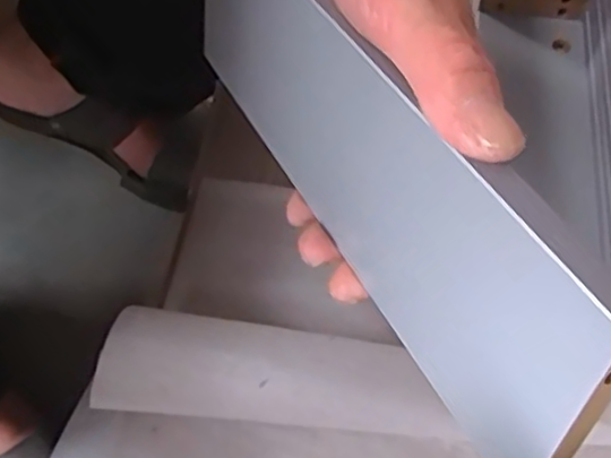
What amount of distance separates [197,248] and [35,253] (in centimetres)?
24.6

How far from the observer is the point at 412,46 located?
20.4 cm

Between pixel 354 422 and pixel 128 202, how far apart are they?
1.221 ft

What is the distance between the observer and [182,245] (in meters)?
0.51

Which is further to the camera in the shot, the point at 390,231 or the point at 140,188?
the point at 140,188

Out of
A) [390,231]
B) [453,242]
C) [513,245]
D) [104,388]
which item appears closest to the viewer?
[513,245]

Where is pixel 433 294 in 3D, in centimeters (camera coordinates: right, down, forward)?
(4.2, 2.1, 22.5)

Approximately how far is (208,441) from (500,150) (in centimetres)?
31.4

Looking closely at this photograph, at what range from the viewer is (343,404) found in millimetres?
401

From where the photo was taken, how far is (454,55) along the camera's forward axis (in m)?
0.20

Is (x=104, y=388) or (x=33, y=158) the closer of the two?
(x=104, y=388)

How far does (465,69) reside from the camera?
0.634 feet

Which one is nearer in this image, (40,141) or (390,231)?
(390,231)

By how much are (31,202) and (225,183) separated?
0.883 feet

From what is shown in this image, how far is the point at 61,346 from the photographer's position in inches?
25.05

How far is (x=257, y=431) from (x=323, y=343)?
71 mm

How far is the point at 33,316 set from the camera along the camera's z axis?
655 mm

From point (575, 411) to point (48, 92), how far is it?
601 mm

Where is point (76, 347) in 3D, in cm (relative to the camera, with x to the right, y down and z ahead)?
(-19.4, 10.2, 63.7)

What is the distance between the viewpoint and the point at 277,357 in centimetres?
40.8

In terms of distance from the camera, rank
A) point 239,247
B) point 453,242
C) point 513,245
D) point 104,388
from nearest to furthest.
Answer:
point 513,245 → point 453,242 → point 104,388 → point 239,247

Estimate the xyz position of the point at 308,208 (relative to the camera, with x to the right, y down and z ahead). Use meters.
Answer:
(0.002, -0.008, 0.297)

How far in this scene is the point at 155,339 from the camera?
1.363ft
